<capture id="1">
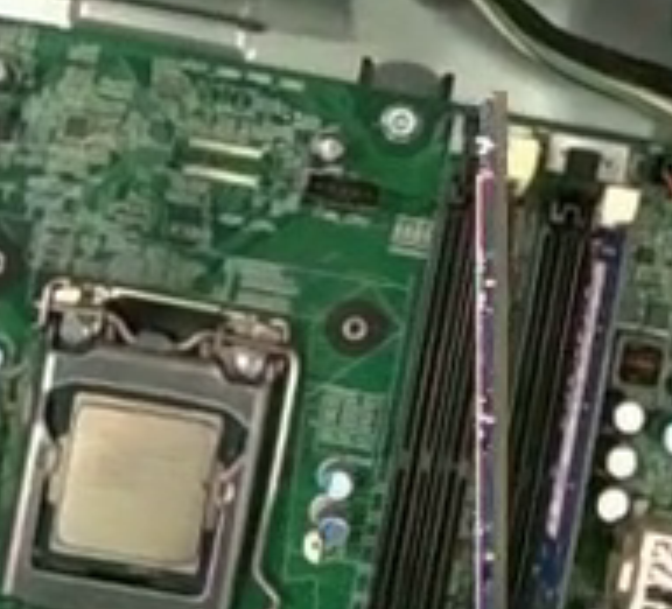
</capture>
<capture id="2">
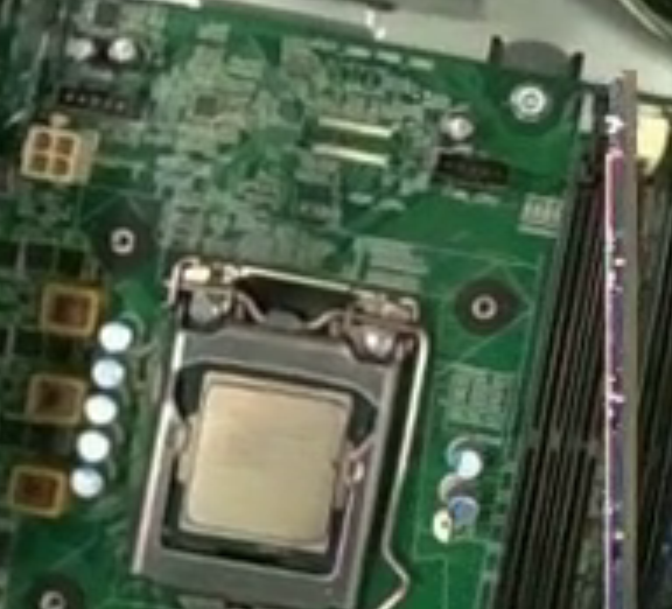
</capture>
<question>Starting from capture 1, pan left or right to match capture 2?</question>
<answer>left</answer>
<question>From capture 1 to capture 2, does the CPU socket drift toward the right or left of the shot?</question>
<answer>right</answer>
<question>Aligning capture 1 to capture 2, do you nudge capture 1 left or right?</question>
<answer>right</answer>
